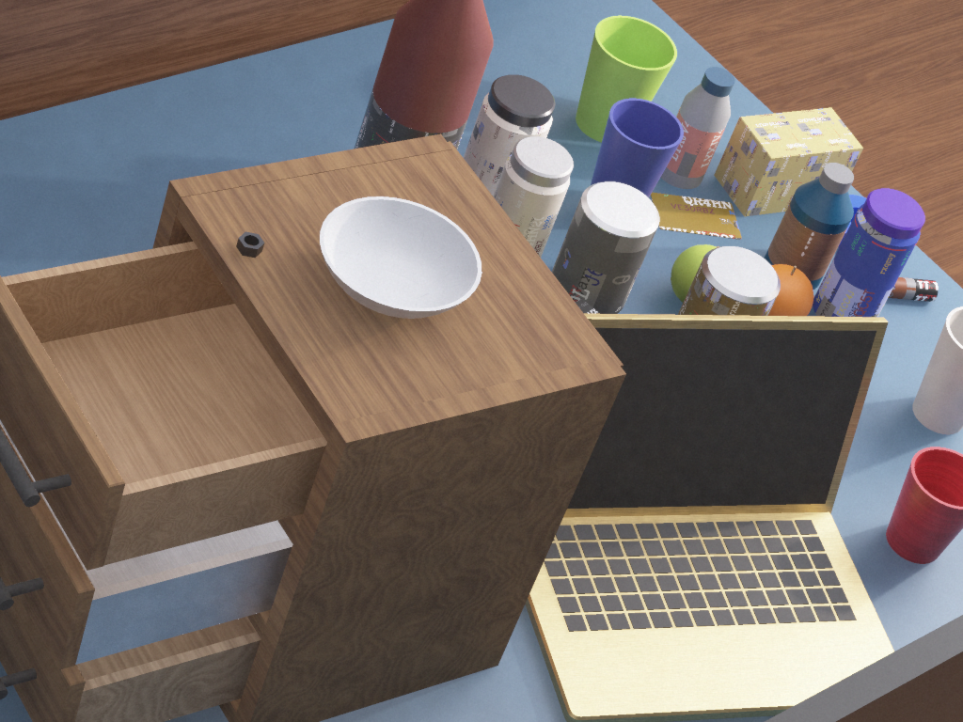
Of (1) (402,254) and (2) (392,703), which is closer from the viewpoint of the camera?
(1) (402,254)

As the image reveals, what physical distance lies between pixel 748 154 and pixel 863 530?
442 millimetres

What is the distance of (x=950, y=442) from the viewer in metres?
2.328

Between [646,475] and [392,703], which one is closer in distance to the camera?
[392,703]

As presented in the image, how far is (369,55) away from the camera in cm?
250.8

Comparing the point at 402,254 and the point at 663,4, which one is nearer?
the point at 402,254

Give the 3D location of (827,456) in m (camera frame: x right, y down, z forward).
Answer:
(0.297, 0.082, 2.163)

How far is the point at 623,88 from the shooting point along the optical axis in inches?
96.62

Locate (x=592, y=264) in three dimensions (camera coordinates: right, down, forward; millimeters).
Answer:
(99, -87, 2266)

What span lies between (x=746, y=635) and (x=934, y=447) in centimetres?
26.0

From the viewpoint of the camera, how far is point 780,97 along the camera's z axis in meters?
4.178

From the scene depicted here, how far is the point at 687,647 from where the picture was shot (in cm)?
203.6

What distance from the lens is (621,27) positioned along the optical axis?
2495 millimetres

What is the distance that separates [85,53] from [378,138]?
0.325 meters

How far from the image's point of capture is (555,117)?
251.9 cm

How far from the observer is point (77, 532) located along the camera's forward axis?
1.640 metres

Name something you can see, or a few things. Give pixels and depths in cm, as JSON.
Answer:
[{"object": "can", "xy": [606, 245], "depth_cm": 224.9}, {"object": "bottle", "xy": [814, 224], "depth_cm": 237.0}]

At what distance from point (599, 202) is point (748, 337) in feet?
0.826
